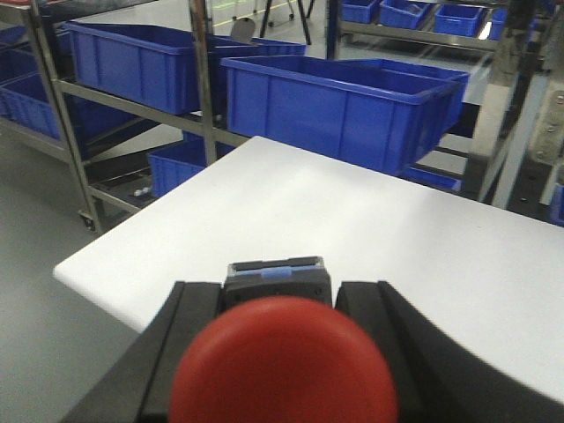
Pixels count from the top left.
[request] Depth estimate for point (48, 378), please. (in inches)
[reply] Approximately 51 inches.
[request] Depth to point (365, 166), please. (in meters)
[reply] Point (365, 166) sits about 0.91 meters away.
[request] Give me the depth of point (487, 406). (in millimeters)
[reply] Somewhere near 65 millimeters.
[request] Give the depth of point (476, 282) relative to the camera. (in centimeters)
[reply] Roughly 58 centimeters from the viewpoint.
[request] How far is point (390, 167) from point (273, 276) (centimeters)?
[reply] ~78 centimeters
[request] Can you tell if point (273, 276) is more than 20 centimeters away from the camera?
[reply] No.
